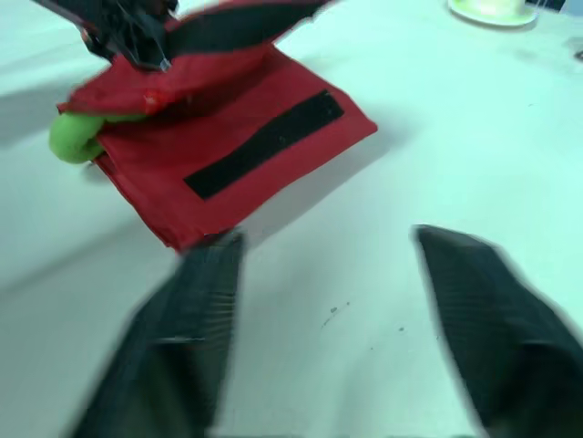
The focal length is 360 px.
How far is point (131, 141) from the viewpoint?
9.16 inches

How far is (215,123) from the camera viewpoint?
240mm

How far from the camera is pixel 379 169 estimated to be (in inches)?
10.89

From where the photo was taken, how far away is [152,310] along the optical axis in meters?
0.06

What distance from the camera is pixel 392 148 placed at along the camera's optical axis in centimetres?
29.4

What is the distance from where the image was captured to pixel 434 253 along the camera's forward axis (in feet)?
0.30

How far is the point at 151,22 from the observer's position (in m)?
0.20

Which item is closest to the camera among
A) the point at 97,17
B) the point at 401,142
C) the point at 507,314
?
the point at 507,314

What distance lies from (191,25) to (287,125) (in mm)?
82

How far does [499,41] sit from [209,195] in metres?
0.45

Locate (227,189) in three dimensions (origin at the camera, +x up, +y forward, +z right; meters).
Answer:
(0.018, 0.216, -0.039)

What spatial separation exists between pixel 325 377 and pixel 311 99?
0.18m

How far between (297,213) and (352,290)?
0.229ft

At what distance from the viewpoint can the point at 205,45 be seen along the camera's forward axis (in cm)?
19.7

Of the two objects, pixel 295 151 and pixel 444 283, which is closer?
pixel 444 283

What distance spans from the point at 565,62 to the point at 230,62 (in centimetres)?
42.8

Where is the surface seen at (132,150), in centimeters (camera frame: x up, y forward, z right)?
(4.4, 22.9, -10.4)

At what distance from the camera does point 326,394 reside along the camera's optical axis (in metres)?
0.16

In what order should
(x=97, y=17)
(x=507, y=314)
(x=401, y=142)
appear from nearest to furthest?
(x=507, y=314) → (x=97, y=17) → (x=401, y=142)

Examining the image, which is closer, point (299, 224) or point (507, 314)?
point (507, 314)

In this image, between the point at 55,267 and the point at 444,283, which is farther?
the point at 55,267

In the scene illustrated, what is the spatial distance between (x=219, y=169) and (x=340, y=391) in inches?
5.62

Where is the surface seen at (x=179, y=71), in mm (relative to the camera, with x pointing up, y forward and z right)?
(82, 197, -63)
